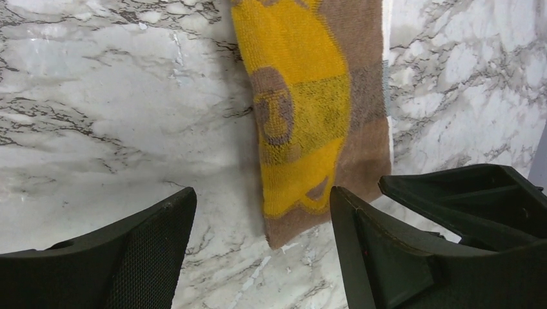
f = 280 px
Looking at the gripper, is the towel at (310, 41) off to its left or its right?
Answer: Right
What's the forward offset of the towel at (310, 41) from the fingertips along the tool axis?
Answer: 89 millimeters
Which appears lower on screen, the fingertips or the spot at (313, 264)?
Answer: The spot at (313, 264)
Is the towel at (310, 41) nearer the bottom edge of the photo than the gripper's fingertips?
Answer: No
